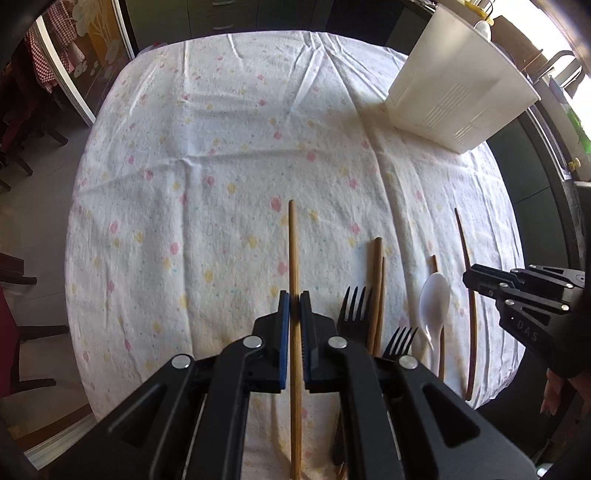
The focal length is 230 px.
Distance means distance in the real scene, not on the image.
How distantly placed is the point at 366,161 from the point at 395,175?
33 millimetres

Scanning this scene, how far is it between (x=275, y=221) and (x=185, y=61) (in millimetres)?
267

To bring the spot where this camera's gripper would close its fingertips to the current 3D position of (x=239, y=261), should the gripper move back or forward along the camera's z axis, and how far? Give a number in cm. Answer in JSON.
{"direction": "forward", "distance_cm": 3.4}

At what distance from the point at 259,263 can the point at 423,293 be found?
141 mm

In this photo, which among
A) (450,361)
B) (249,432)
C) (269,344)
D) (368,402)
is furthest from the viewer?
(450,361)

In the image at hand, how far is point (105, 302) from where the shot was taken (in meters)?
0.138

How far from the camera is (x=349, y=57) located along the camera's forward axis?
25.2cm

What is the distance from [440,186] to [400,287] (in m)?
0.133

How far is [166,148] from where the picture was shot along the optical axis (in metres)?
0.176

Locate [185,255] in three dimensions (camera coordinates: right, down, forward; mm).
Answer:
(-81, 10, 159)

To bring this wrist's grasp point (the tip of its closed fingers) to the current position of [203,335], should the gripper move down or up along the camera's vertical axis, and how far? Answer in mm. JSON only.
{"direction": "down", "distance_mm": 33}

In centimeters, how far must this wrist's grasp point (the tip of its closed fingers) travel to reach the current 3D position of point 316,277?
4.5

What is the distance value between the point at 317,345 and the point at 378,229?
14.2cm

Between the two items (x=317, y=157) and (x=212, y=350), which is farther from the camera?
(x=317, y=157)

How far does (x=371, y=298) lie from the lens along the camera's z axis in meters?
0.171

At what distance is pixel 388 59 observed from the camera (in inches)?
10.73

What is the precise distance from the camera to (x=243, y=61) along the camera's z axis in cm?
21.9

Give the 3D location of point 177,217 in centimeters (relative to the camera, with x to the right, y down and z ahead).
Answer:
(-9.3, -2.0, 16.4)

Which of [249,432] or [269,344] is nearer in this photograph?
[269,344]

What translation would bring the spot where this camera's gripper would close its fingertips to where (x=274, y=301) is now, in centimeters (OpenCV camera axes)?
(-1.3, 0.8, 3.1)

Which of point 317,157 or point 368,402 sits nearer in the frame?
point 368,402

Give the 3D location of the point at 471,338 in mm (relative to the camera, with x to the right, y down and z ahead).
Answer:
(198, 106, 177)

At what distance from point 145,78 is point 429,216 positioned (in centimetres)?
38.9

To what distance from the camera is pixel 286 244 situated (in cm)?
17.3

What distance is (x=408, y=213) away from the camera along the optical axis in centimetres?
19.6

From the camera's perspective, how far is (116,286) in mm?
143

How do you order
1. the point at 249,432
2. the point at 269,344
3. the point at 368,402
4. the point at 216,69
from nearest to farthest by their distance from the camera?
the point at 368,402 → the point at 269,344 → the point at 249,432 → the point at 216,69
